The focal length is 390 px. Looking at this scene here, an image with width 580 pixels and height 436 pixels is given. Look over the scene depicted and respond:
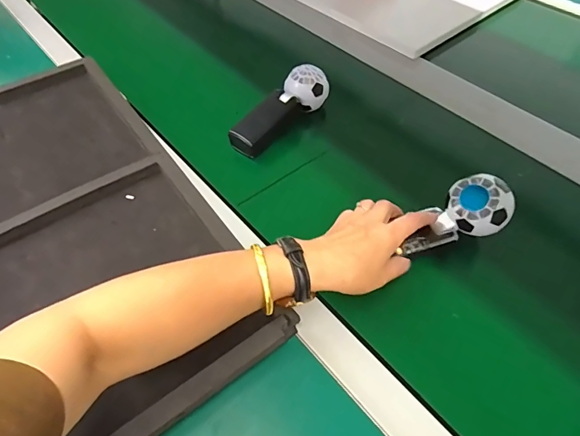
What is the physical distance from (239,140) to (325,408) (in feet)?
1.08

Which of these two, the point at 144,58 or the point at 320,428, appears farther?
the point at 144,58

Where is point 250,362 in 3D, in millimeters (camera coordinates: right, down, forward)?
(-34, 125, 335)

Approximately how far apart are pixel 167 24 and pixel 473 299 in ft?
3.09

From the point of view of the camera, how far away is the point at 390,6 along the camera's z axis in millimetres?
857

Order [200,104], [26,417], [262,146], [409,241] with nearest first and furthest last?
[26,417]
[409,241]
[262,146]
[200,104]

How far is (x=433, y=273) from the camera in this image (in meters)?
0.45

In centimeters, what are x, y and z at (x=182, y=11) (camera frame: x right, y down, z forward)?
(-26.7, -51.1, 95.8)

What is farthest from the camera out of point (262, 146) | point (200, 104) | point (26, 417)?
point (200, 104)

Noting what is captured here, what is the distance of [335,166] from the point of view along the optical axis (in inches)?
24.40

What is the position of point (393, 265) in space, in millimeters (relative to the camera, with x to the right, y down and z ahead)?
(101, 46, 376)

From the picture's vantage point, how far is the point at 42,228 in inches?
17.03

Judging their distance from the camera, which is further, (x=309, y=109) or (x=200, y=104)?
(x=200, y=104)

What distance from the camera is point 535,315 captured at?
0.41 m

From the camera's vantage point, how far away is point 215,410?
0.33m

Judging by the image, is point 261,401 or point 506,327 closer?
point 261,401

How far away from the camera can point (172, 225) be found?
16.85 inches

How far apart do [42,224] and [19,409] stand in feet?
0.98

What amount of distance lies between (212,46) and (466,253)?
0.85 m

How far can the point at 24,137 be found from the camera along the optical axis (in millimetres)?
513

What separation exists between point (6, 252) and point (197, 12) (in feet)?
2.56

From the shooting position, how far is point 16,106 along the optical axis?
55.1cm

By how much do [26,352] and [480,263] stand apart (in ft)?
1.44
